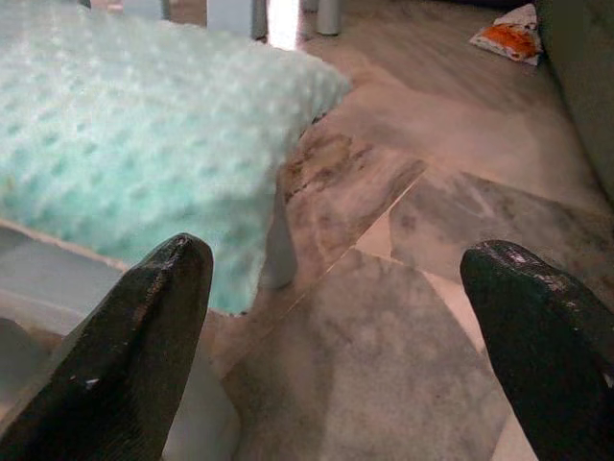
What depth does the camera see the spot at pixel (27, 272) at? around 9.6 inches
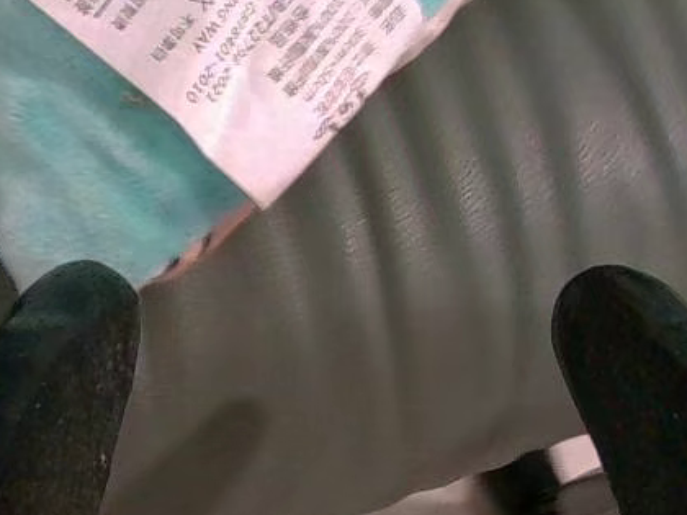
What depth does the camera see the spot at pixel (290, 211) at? around 6.8 inches
